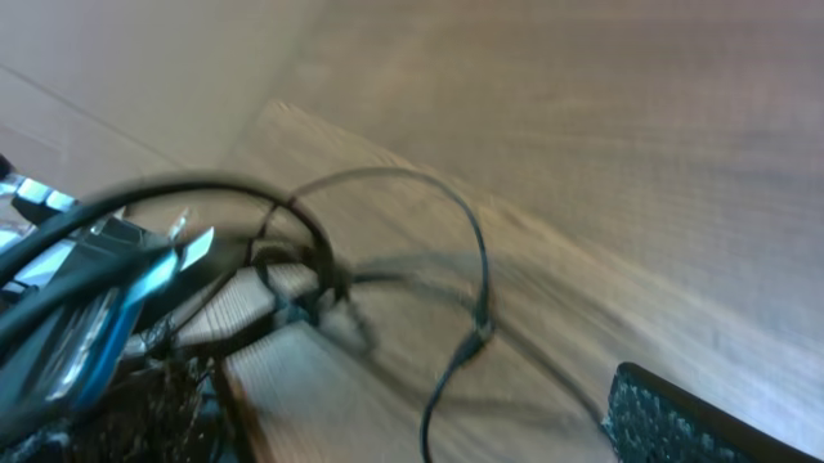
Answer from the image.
Input: Robot, how far are your fingertips from the small plug at (479, 309), in centimetres? Just the number.
Output: 27.5
